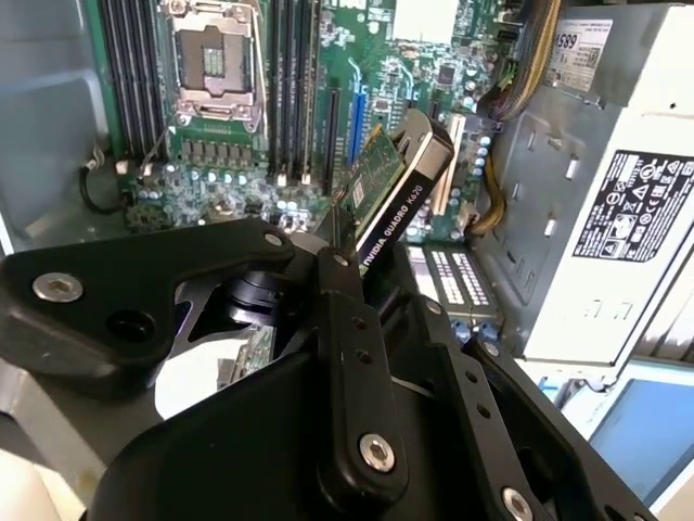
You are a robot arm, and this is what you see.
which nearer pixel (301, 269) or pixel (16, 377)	pixel (16, 377)
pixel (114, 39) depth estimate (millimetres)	322
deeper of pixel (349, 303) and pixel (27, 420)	pixel (349, 303)
